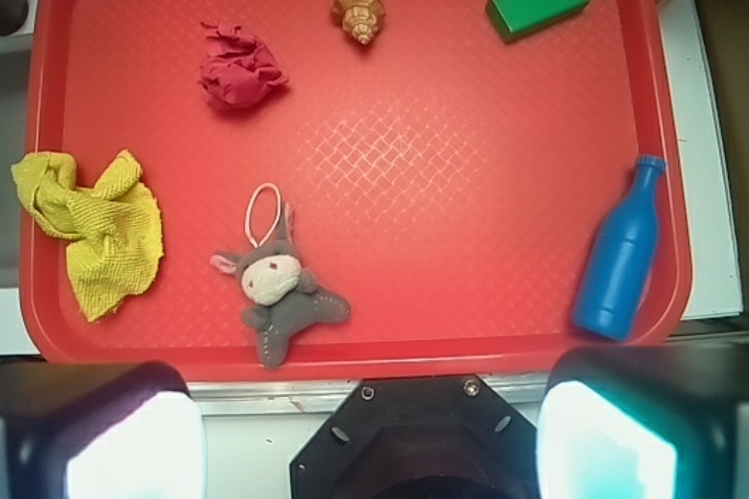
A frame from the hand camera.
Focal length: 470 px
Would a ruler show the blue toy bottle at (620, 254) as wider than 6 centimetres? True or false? false
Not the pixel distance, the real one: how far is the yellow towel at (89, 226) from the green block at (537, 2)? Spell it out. thirty-one centimetres
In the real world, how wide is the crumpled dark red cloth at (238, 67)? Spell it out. five centimetres
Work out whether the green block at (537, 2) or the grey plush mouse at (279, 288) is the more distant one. the green block
